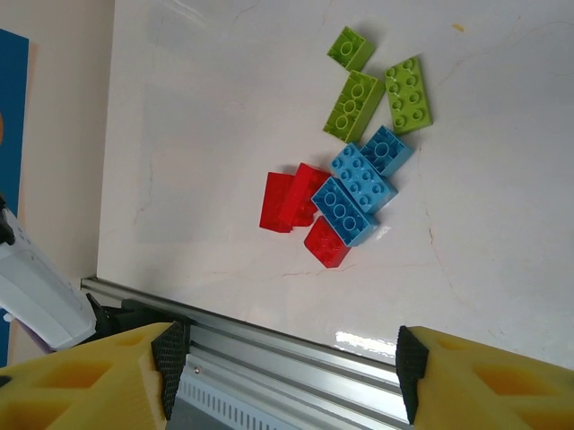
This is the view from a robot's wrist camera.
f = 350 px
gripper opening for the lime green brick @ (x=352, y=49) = 4 centimeters
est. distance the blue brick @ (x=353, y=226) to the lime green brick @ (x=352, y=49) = 17 centimeters
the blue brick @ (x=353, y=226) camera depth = 33 centimeters
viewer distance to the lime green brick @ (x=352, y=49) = 33 centimeters
